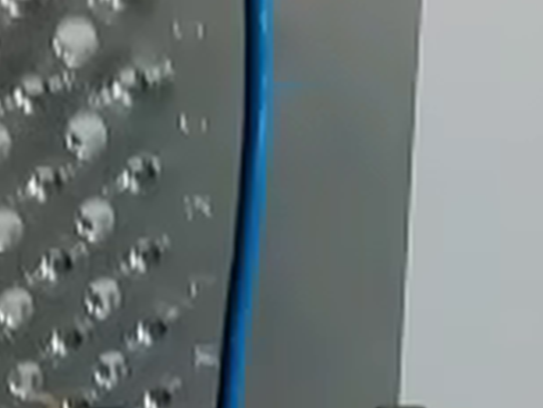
If I drew a straight line from the surface at x=143, y=306 to the surface at x=83, y=8, how long would it be, in inches?
roughly 3 inches
Need depth of the surface at x=385, y=150 from the camera. (Unit: inches)
roughly 10 inches
please estimate depth for the surface at x=186, y=303
(Unit: inches)
roughly 10 inches
